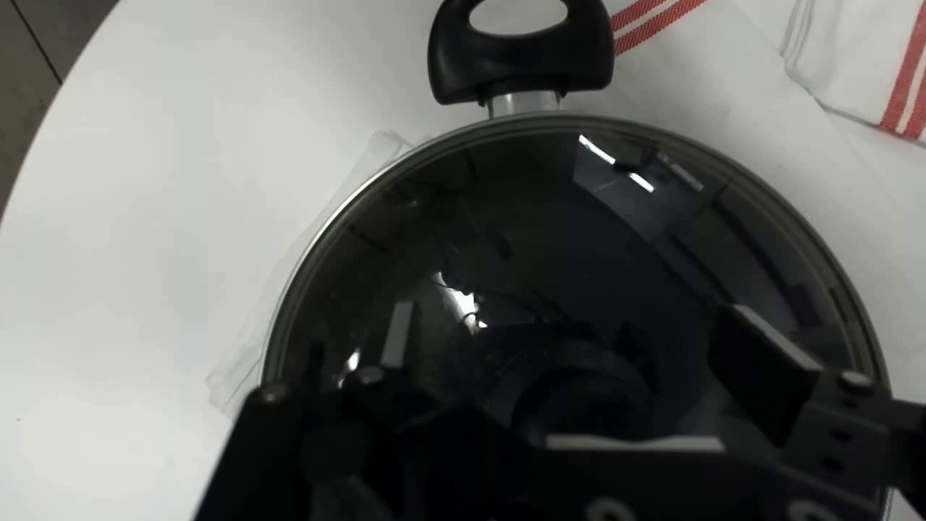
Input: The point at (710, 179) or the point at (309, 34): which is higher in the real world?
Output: The point at (710, 179) is higher.
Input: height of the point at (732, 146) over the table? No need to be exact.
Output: Its height is 0 millimeters.
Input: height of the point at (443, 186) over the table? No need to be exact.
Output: Its height is 101 millimeters.
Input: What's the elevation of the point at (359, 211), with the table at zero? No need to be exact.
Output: Its height is 106 millimeters.
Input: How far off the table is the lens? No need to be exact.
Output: The camera is at 328 millimeters.
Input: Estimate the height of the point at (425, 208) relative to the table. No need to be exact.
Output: Its height is 99 millimeters.
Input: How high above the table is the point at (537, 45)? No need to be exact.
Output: Its height is 110 millimeters.
